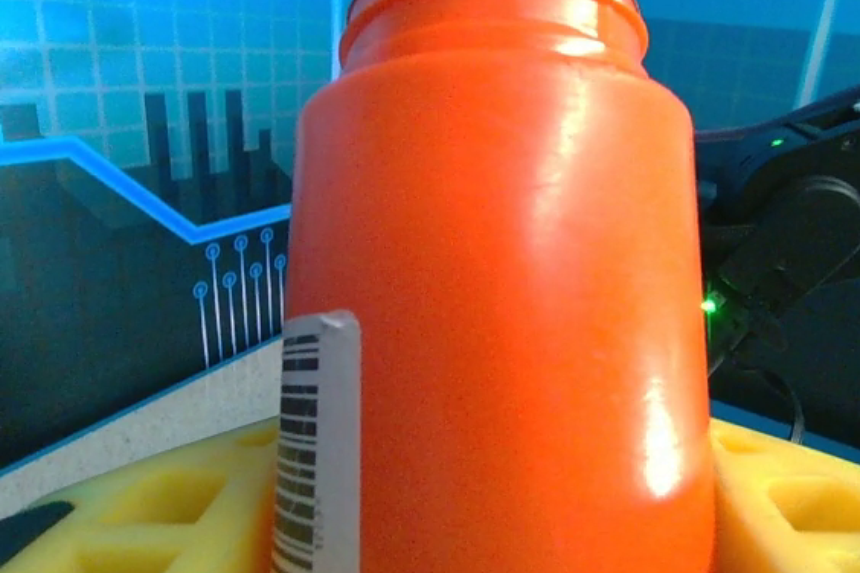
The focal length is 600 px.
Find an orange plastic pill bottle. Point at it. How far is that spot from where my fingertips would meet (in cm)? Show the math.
Where the fingertips would meet: at (495, 447), depth ≈ 9.3 cm
Orange plastic pill bottle: at (503, 244), depth ≈ 5.6 cm
Forward = object depth − fingertip depth = 5.6 − 9.3 = -3.7 cm
Right of the fingertips ≈ 0.0 cm
Down from the fingertips ≈ -3.3 cm
Straight-line distance = √(forward² + right² + down²) = √((-3.7)² + 0.0² + (-3.3)²) = 5.0 cm
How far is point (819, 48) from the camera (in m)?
0.56
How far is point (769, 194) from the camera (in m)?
0.23
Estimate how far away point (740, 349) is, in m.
0.26
